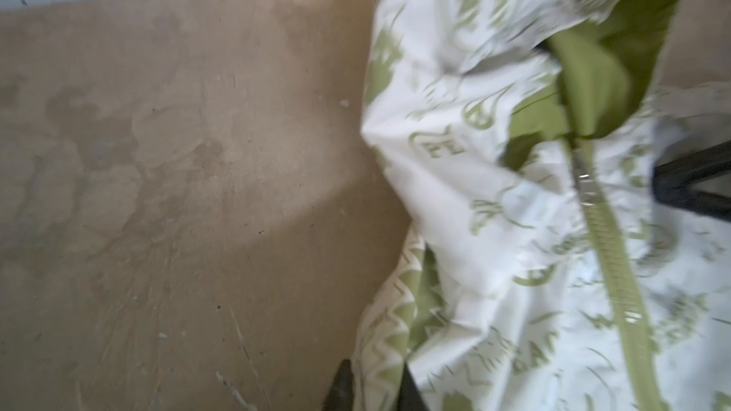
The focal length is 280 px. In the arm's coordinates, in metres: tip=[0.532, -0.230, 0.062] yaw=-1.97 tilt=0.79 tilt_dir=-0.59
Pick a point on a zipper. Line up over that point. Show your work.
Zipper: pixel (630, 313)
Going straight down, the gripper lands at: (371, 377)
Error right in the picture ≈ 0.146 m
Error up in the picture ≈ 0.019 m
Picture right, in the arm's axes = (cos(yaw), sin(yaw)) = (cos(-1.97), sin(-1.97)) = (-0.389, -0.921)
Picture up, in the arm's axes = (-sin(yaw), cos(yaw)) = (0.921, -0.389)
Move = error right × picture right + error up × picture up = 0.146 × (-0.389, -0.921) + 0.019 × (0.921, -0.389) = (-0.039, -0.142) m
Goal = tip + move = (0.532, -0.230) + (-0.039, -0.142) = (0.493, -0.372) m
Distance to move = √((-0.039)² + (-0.142)²) = 0.147 m
Lined up to begin with (within 0.02 m)? 0.147 ≥ 0.02, so no
